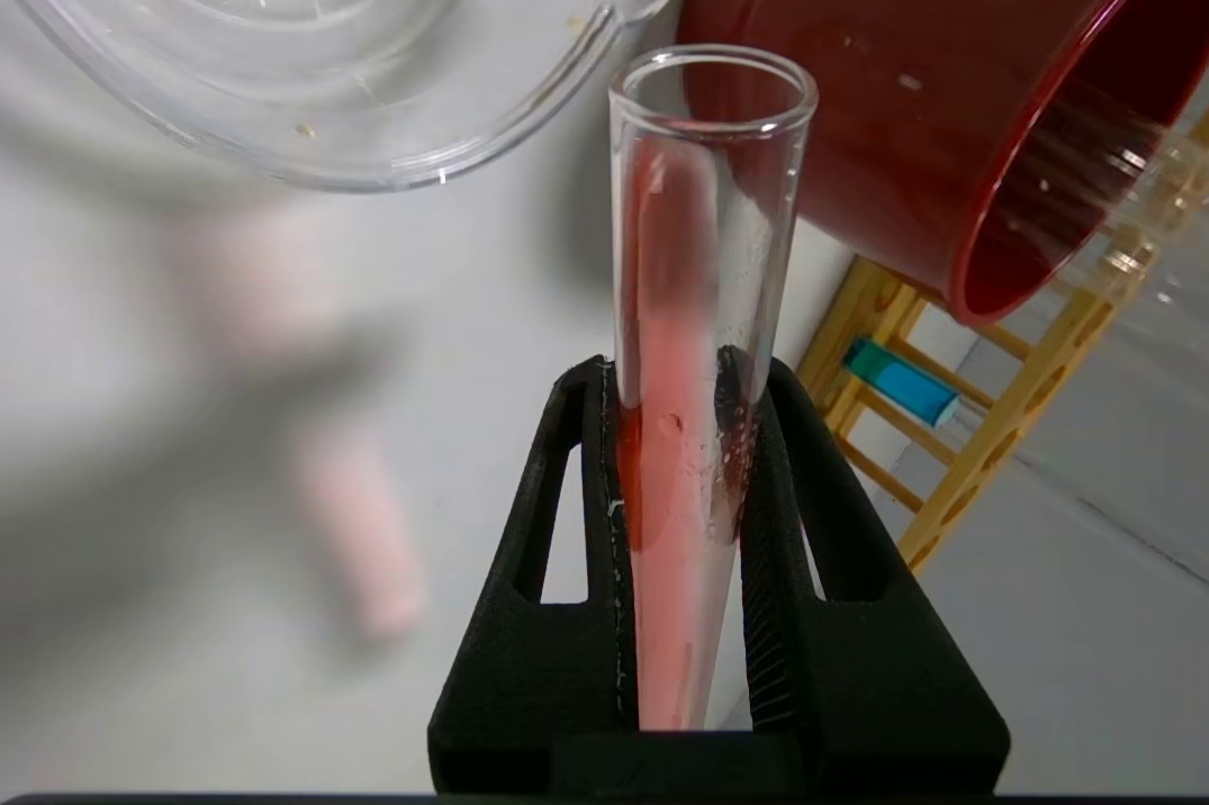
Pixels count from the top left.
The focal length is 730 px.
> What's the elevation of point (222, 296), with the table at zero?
0.0 cm
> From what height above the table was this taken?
13.6 cm
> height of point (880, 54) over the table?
6.1 cm
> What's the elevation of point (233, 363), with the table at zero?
0.0 cm
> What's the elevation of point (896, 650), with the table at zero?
12.9 cm
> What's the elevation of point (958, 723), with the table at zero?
13.9 cm
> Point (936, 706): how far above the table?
13.6 cm
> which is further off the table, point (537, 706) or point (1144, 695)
Point (1144, 695)
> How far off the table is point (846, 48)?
5.3 cm
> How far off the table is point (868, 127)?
6.5 cm
